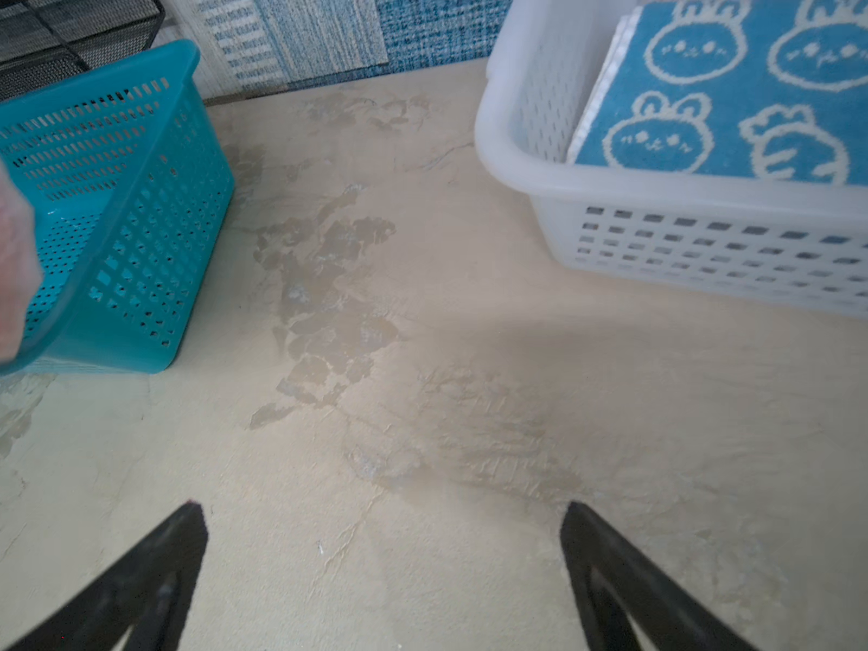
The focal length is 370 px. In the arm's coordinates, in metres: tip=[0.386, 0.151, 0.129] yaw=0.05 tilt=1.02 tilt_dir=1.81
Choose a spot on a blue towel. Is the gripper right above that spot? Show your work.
Blue towel: at (765, 89)
Spot straight below the gripper: (447, 538)
Offset right in the image ≈ 0.199 m
Offset up in the image ≈ 0.197 m
Image right, in the arm's axes = (cos(yaw), sin(yaw)) = (cos(0.05), sin(0.05)) = (0.999, 0.050)
Image up, in the arm's axes = (-sin(yaw), cos(yaw)) = (-0.050, 0.999)
Move = offset right × image right + offset up × image up = 0.199 × (0.999, 0.050) + 0.197 × (-0.050, 0.999) = (0.189, 0.207) m
New position = tip + move = (0.386, 0.151) + (0.189, 0.207) = (0.575, 0.358) m
Length of the move = √(0.189² + 0.207²) = 0.280 m
Lined up (within 0.02 m)? 0.280 ≥ 0.02, so no
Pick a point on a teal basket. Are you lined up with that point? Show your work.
Teal basket: at (106, 145)
Spot straight below the gripper: (447, 538)
Offset right in the image ≈ -0.300 m
Offset up in the image ≈ 0.324 m
Image right, in the arm's axes = (cos(yaw), sin(yaw)) = (cos(0.05), sin(0.05)) = (0.999, 0.050)
Image up, in the arm's axes = (-sin(yaw), cos(yaw)) = (-0.050, 0.999)
Move = offset right × image right + offset up × image up = -0.300 × (0.999, 0.050) + 0.324 × (-0.050, 0.999) = (-0.316, 0.309) m
New position = tip + move = (0.386, 0.151) + (-0.316, 0.309) = (0.070, 0.460) m
Length of the move = √((-0.316)² + 0.309²) = 0.442 m
Lined up (within 0.02 m)? 0.442 ≥ 0.02, so no
